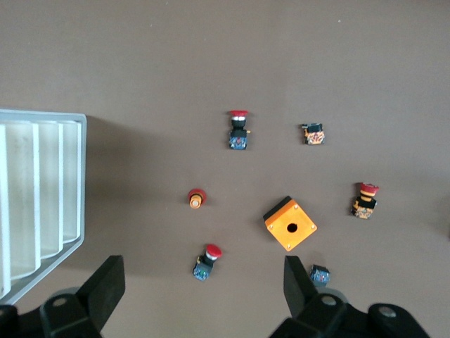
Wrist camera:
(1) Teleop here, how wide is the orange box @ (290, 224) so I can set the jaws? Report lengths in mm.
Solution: About 80 millimeters
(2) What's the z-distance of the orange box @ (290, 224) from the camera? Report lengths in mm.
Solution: About 560 millimeters
